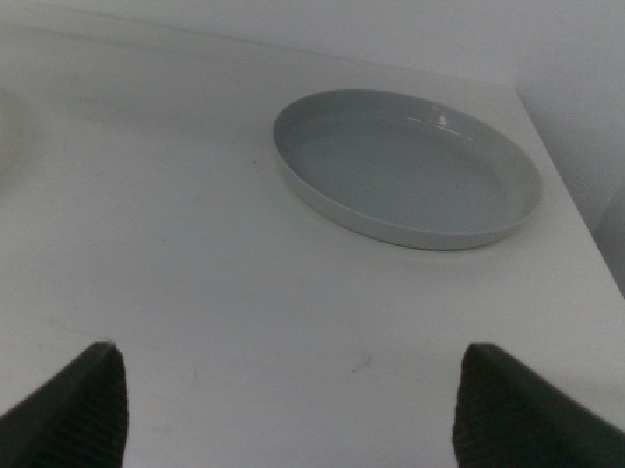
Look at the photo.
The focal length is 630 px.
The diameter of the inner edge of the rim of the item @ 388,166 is 18 centimetres.
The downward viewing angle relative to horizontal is 36 deg.
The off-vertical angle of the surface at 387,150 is 90 deg.
